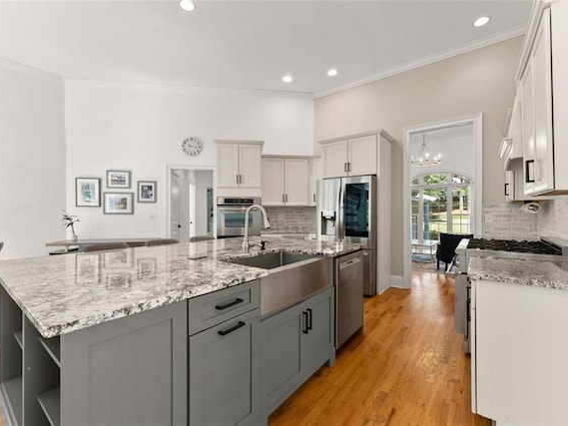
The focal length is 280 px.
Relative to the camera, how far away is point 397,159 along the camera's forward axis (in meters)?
4.43

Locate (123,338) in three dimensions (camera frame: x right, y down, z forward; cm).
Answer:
(-54, 42, 93)

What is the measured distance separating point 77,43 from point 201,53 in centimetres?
165

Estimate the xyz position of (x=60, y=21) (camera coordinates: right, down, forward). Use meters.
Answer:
(-2.73, -2.34, 3.34)

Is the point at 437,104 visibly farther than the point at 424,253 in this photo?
No

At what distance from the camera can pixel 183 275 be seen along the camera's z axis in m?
1.33

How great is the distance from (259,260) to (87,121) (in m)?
4.56

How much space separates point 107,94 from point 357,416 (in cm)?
585

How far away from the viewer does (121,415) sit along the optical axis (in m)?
0.93

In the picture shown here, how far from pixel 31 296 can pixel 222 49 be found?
3.98 metres

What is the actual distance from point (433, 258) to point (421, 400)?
19.1ft

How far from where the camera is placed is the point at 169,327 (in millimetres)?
1046

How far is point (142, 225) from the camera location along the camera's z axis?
5017 millimetres

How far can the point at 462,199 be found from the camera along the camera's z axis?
288 inches

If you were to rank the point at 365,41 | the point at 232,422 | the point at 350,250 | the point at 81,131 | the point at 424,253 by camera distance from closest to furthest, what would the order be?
1. the point at 232,422
2. the point at 350,250
3. the point at 365,41
4. the point at 81,131
5. the point at 424,253

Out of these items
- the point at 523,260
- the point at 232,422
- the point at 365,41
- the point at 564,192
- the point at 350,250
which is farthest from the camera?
the point at 365,41

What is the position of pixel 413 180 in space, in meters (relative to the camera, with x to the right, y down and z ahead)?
(3.69, -0.94, 7.94)

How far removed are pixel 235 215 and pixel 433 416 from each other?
3713mm

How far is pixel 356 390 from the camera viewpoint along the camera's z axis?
1.91 metres

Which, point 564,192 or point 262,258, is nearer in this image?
point 564,192

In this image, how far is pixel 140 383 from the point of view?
3.18 ft

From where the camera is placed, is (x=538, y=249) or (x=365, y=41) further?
(x=365, y=41)

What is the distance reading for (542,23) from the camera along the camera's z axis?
4.33 feet
